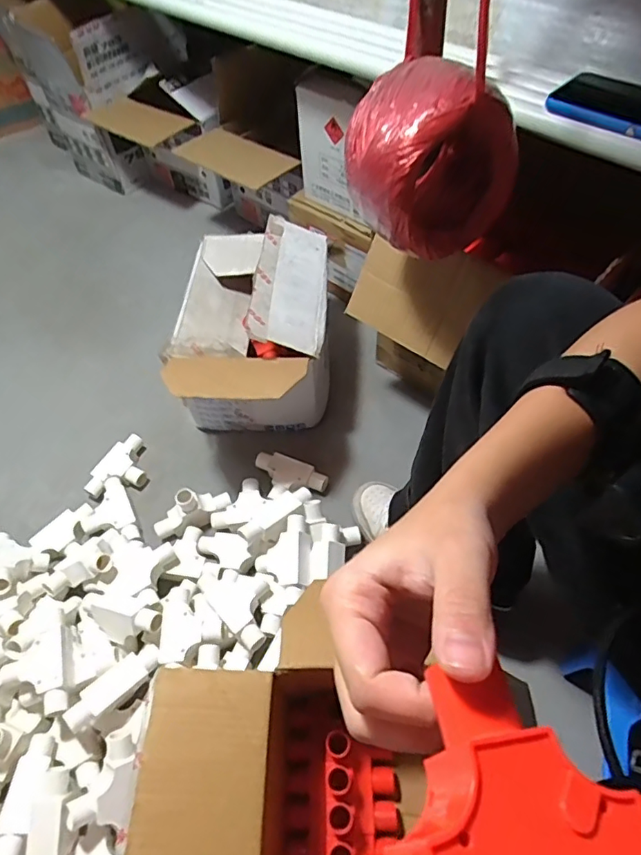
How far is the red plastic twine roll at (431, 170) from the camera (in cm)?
52.1
